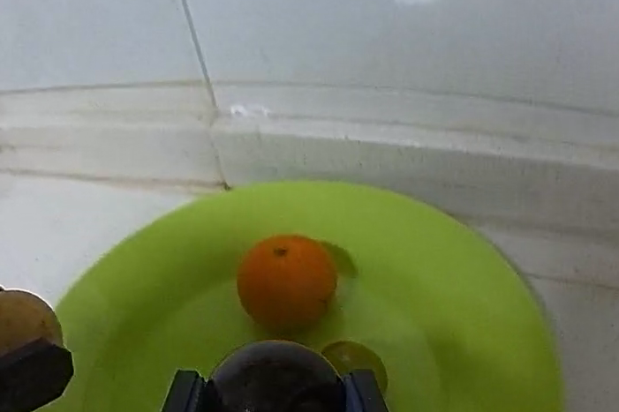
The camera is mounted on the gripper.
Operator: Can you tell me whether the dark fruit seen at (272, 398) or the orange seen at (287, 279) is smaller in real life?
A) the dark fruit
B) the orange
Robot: A)
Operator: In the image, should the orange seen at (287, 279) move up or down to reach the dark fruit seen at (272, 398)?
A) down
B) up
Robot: A)
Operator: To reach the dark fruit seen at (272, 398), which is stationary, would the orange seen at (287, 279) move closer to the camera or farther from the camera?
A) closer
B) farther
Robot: A)
